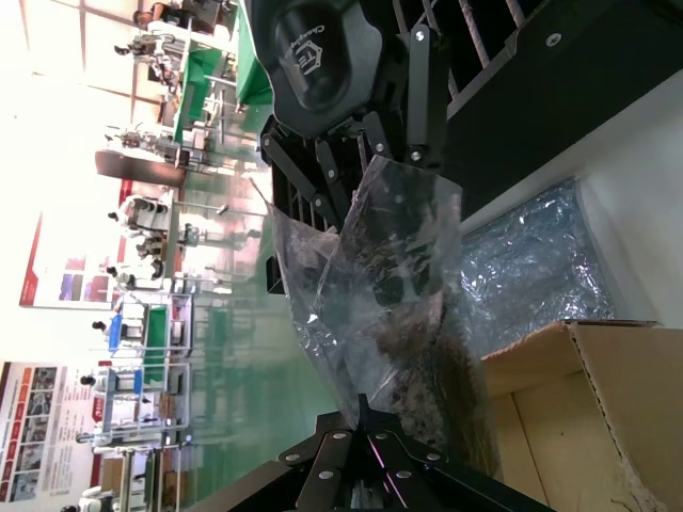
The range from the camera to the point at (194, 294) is 6.89 m.
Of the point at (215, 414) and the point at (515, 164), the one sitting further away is the point at (215, 414).
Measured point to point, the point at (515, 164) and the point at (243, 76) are 1.62 m apart.
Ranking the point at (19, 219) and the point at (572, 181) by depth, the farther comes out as the point at (19, 219).
